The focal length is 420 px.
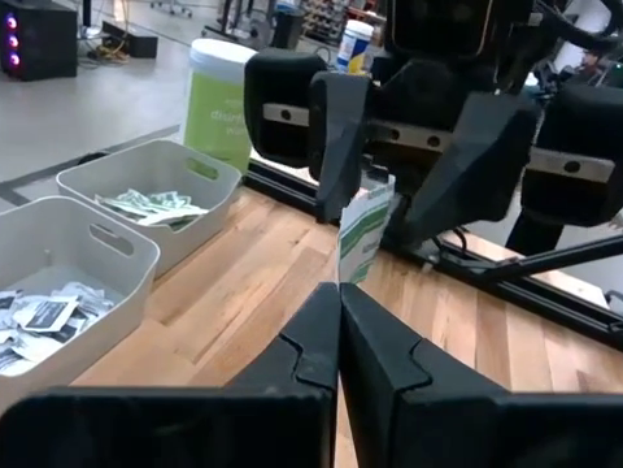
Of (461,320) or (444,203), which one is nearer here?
(444,203)

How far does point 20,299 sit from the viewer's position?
36.8 cm

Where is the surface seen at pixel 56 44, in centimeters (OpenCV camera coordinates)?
(-199.5, -147.9, 321.3)

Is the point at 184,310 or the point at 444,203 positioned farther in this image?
the point at 184,310

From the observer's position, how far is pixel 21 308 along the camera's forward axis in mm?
355

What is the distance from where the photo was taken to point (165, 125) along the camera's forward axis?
3.149 m

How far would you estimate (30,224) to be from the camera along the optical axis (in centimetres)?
39.5

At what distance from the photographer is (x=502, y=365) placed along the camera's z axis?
517 millimetres

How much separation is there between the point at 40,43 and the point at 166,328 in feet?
11.981

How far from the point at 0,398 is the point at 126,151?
33.7cm

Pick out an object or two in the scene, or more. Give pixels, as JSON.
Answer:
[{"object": "narrow green-white strip sachet", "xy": [362, 241]}]

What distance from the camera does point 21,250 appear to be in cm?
39.6

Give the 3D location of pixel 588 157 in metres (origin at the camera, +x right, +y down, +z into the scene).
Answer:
(0.119, -0.033, 0.182)

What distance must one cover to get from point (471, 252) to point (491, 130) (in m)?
0.559

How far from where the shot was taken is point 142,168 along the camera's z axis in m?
0.568

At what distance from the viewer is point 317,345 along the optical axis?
72 millimetres

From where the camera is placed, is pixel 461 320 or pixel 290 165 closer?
pixel 290 165

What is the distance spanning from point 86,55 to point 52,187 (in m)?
2.389
